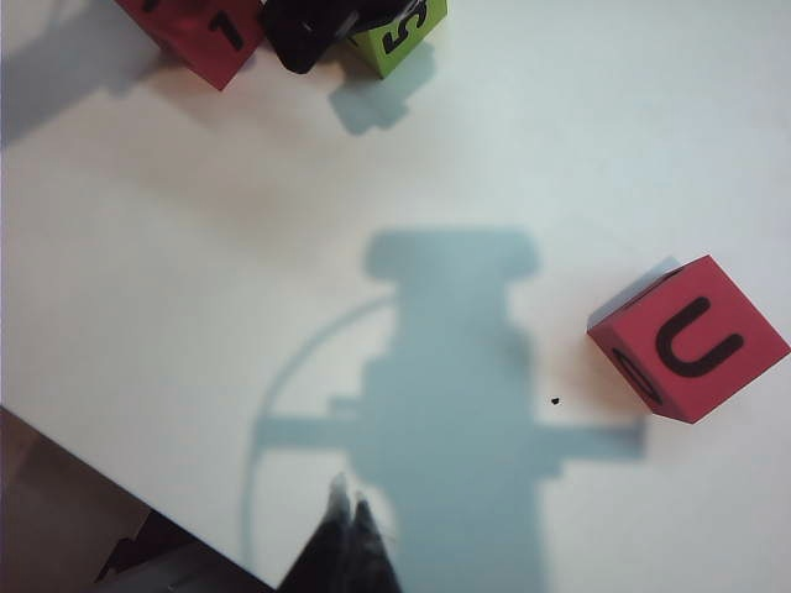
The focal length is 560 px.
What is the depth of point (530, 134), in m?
0.301
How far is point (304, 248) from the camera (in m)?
0.308
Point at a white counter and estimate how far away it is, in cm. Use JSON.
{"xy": [221, 246], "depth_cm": 31.3}
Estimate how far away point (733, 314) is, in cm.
23.0
